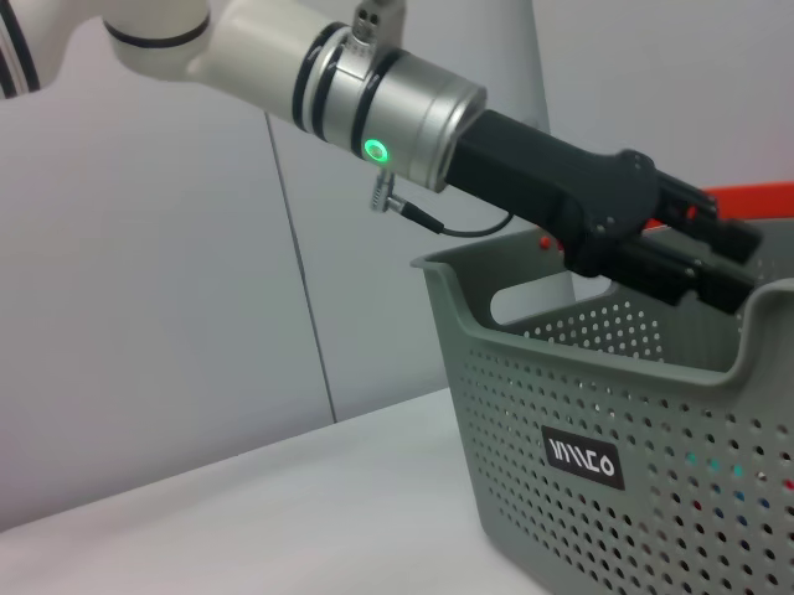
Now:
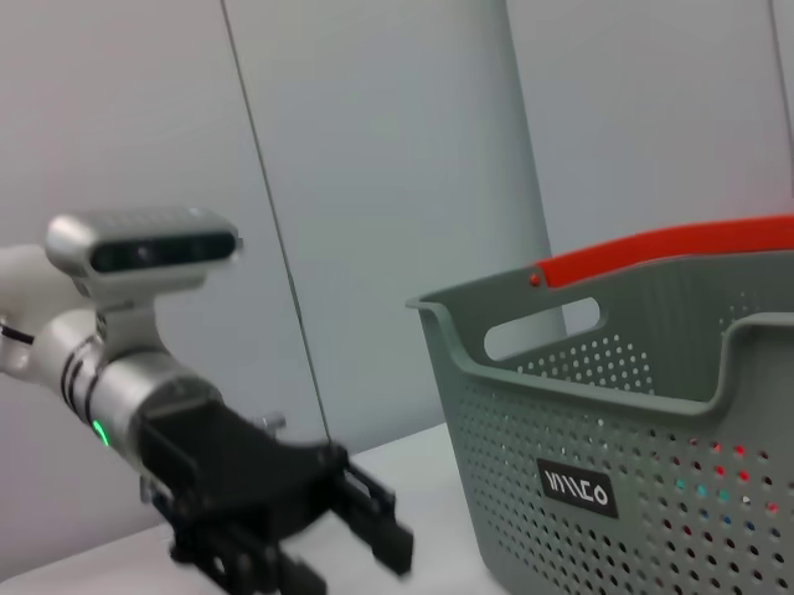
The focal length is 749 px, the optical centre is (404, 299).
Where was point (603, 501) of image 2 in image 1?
[609, 472]
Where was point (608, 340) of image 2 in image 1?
[618, 307]
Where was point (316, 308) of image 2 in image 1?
[321, 267]
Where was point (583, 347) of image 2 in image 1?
[592, 314]
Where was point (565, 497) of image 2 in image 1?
[569, 467]
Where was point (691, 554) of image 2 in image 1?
[700, 530]
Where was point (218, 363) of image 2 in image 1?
[220, 321]
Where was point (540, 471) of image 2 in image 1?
[544, 439]
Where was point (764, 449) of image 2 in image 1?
[784, 423]
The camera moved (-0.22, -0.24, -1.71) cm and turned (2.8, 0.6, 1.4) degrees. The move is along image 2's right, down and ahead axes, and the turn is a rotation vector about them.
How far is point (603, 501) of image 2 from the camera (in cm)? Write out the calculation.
Match in image 1: (609, 472)
Lens distortion: small
Corrected for the turn = (609, 472) rotated by (-2.8, -0.6, -1.4) degrees = (608, 505)
Shift in x = 608 - 603 = 5 px, too small to triangulate
Depth by eye: about 36.6 cm
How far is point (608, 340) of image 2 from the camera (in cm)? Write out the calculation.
Match in image 1: (618, 307)
Lens distortion: small
Corrected for the turn = (618, 307) rotated by (-2.8, -0.6, -1.4) degrees = (610, 338)
Shift in x = 610 - 608 = 2 px, too small to triangulate
Depth by eye: about 60.4 cm
